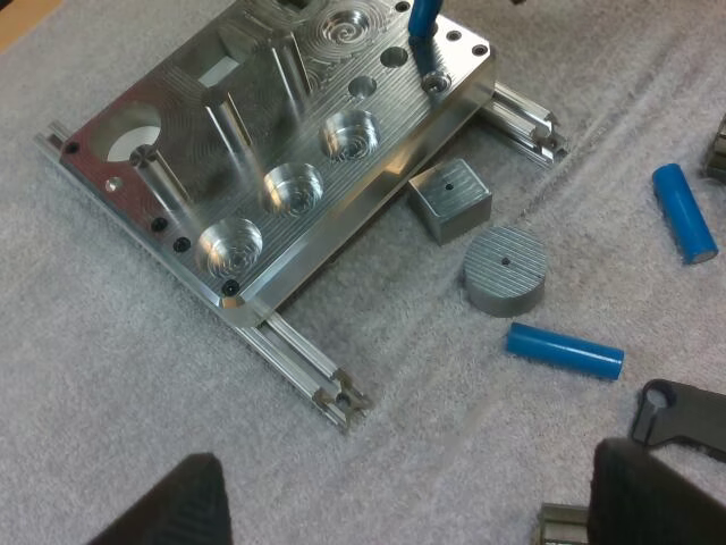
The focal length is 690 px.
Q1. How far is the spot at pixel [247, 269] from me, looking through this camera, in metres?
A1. 0.404 m

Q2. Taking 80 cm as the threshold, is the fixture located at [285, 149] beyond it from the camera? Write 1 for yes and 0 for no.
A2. 0

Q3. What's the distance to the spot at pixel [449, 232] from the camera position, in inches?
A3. 17.6 in

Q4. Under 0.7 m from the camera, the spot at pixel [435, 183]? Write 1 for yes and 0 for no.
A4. 1

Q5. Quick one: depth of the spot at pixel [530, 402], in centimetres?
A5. 40.4 cm

